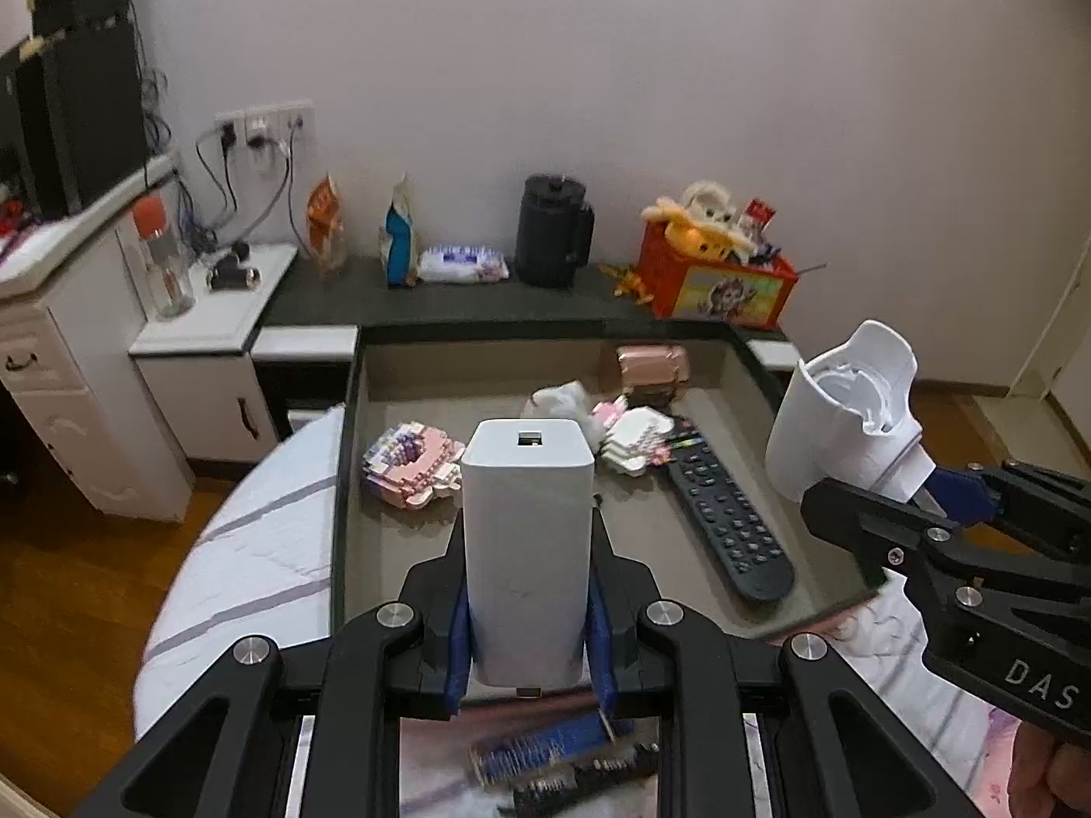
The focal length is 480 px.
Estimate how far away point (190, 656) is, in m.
0.181
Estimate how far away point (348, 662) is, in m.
0.064
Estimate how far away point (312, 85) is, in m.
0.782
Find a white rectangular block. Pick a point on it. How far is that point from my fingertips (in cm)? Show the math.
Where the fingertips would meet: pixel (523, 524), depth ≈ 13.1 cm
White rectangular block: pixel (528, 472), depth ≈ 7.8 cm
Forward = object depth − fingertip depth = 7.8 − 13.1 = -5.3 cm
Right of the fingertips ≈ 0.1 cm
Down from the fingertips ≈ -2.3 cm
Distance = √(forward² + right² + down²) = √((-5.3)² + 0.1² + (-2.3)²) = 5.8 cm
